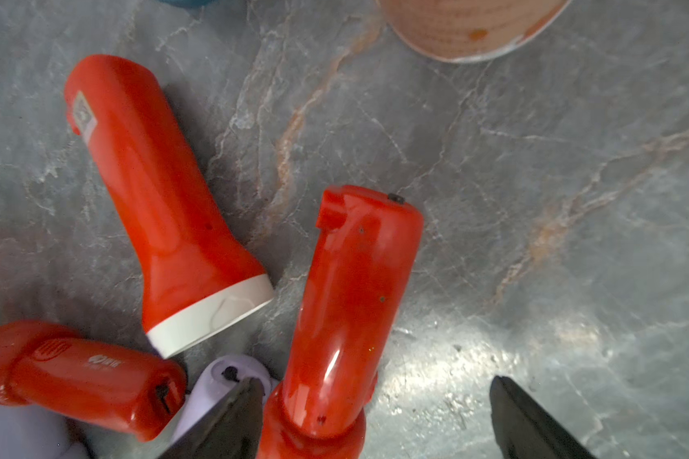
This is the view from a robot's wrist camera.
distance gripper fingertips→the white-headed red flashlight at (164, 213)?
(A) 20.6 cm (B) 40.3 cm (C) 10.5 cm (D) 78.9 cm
(C)
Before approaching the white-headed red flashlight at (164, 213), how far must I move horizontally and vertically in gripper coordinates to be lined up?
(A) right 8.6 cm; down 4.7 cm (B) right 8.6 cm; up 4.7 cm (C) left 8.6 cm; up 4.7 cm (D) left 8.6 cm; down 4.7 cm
(C)
